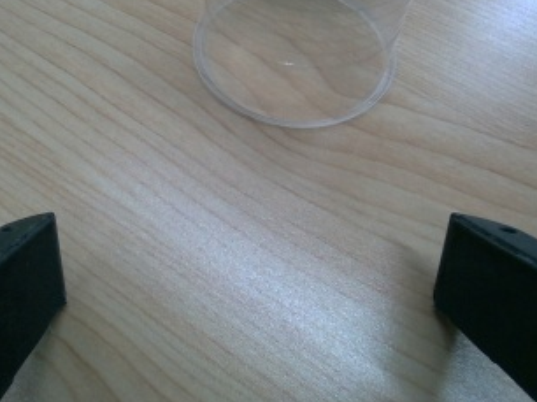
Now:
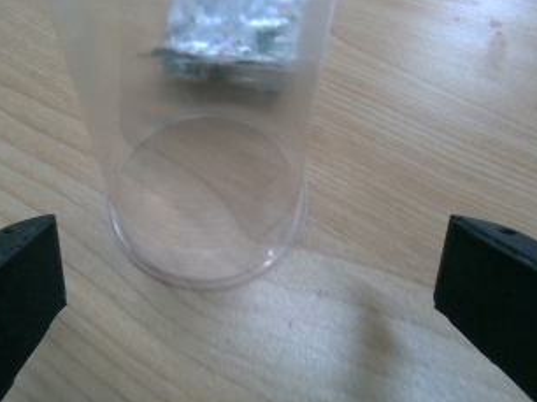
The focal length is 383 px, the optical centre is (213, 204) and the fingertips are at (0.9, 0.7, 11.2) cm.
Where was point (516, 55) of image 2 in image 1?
out of view
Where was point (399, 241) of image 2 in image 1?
[488, 106]
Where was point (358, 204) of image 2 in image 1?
[446, 73]
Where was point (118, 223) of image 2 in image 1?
[206, 68]
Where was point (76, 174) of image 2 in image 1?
[160, 27]
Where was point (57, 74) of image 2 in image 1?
out of view
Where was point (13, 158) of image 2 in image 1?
[98, 8]
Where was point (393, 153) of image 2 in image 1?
[482, 33]
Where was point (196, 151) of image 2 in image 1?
[282, 16]
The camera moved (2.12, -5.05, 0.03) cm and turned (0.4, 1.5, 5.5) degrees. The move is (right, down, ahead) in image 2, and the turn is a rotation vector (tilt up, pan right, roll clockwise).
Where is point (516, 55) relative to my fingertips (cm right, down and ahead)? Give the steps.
Match in image 1: out of view, so can't triangulate
Estimated depth ≈ 15.9 cm
Right of the camera ≈ 12.7 cm
Down from the camera ≈ -6.3 cm
Offset = (right, down, depth) - fingertips = (12.7, -6.3, 15.9) - (0.9, 0.7, 11.2) = (11.8, -7.0, 4.7) cm
Is that point where the fingertips would close? no
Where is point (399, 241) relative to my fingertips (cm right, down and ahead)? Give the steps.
Match in image 1: (488, 106)
Lens distortion: small
With the camera's turn undone = (488, 106) rotated by (-0.4, -1.5, -5.5) degrees = (462, 86)
Parallax in y = 86 - 241 = -155 px
Pixels from centre = 86 - 204 = -118 px
Depth = (focal length * move down - pixels from centre * move ahead) / parallax = (383 * (-5.05) - (-118) * 0.03) / (-155) = (-1934.15 - (-3.54)) / (-155) = -1930.61 / (-155) = 12.5 cm
Right of the camera = (x - centre x) * depth / focal length = (399 - 213) * 12.5 / 383 = 6.1 cm
Down from the camera = (y - centre y) * depth / focal length = (241 - 204) * 12.5 / 383 = 1.2 cm
Offset = (right, down, depth) - fingertips = (6.1, 1.2, 12.5) - (0.9, 0.7, 11.2) = (5.2, 0.5, 1.3) cm
Is that point where the fingertips would close? no
